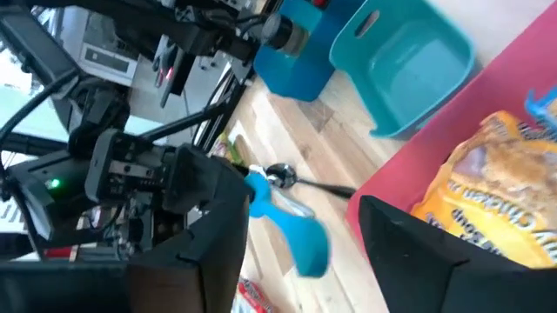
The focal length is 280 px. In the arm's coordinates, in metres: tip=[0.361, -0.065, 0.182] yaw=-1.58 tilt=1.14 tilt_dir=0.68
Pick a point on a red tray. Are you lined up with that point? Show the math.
Red tray: at (520, 70)
Going straight down, the gripper lands at: (498, 243)
Gap right in the picture ~ 0.056 m
Gap up in the picture ~ 0.103 m
Picture right, in the arm's axes = (cos(yaw), sin(yaw)) = (cos(-1.58), sin(-1.58)) = (-0.009, -1.000)
Picture up, in the arm's axes = (-sin(yaw), cos(yaw)) = (1.000, -0.009)
Move = gap right * picture right + gap up * picture up = 0.056 * (-0.009, -1.000) + 0.103 * (1.000, -0.009) = (0.102, -0.057) m
New position = tip + move = (0.361, -0.065) + (0.102, -0.057) = (0.463, -0.122) m
Length of the move = sqrt(0.102**2 + (-0.057)**2) = 0.117 m
Lined up (within 0.02 m)? 0.117 >= 0.02, so no
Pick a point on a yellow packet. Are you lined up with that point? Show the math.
Yellow packet: at (490, 201)
Going straight down, the gripper lands at: (498, 243)
Gap right in the picture ~ 0.016 m (measured in the arm's xy plane; from this camera angle, the point appears left of the landing spot)
Gap up in the picture ~ 0.023 m
Picture right, in the arm's axes = (cos(yaw), sin(yaw)) = (cos(-1.58), sin(-1.58)) = (-0.009, -1.000)
Picture up, in the arm's axes = (-sin(yaw), cos(yaw)) = (1.000, -0.009)
Move = gap right * picture right + gap up * picture up = 0.016 * (-0.009, -1.000) + 0.023 * (1.000, -0.009) = (0.023, -0.016) m
New position = tip + move = (0.361, -0.065) + (0.023, -0.016) = (0.384, -0.081) m
Length of the move = sqrt(0.023**2 + (-0.016)**2) = 0.028 m
Lined up (within 0.02 m)? 0.028 >= 0.02, so no
